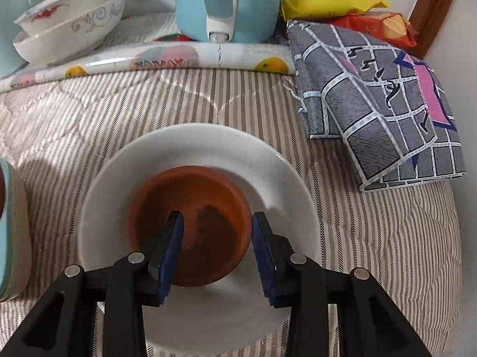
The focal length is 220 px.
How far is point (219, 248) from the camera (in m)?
0.117
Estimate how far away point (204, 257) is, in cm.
11.4
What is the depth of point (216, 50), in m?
0.214
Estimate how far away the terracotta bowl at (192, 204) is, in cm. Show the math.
Actual size ≈ 7.1 cm
Edge pixels: (143, 184), (240, 261)
Size in pixels = sqrt((240 - 143)^2 + (261 - 184)^2) = 124 px
Depth = focal length * actual size / size in pixels = 220 * 7.1 / 124 = 12.6 cm
